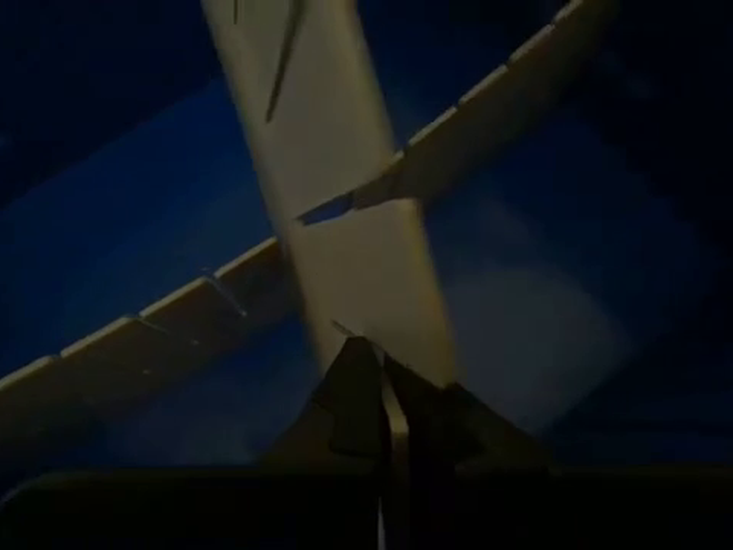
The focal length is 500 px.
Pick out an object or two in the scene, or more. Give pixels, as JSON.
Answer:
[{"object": "pale divider strip", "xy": [370, 330]}]

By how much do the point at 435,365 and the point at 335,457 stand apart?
3.3 centimetres

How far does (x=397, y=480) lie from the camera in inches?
3.23

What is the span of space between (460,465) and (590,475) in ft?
0.08

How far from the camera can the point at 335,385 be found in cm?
8.1

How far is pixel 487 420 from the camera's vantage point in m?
0.07

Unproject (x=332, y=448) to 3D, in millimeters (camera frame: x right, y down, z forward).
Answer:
(-4, 22, 61)

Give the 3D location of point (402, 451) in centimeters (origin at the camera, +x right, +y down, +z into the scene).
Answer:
(0.6, 2.8, 7.9)

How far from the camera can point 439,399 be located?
0.08 m

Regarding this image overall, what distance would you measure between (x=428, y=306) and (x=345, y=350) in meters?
0.02

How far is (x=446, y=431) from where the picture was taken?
2.63 inches

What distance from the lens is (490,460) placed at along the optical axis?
5.9 cm

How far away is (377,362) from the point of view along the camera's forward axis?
0.301ft

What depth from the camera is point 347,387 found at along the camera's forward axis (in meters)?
0.08
